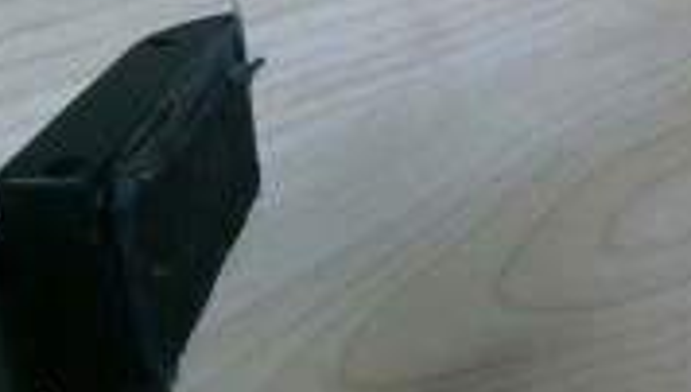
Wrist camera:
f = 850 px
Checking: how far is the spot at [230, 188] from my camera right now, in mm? 104 millimetres
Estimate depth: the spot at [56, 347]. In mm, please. 82 millimetres
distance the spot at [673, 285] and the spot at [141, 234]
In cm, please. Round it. 10 centimetres
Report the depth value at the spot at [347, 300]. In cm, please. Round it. 15 centimetres
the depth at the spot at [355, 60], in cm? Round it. 16 centimetres
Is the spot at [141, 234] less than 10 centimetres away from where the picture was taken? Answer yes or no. Yes
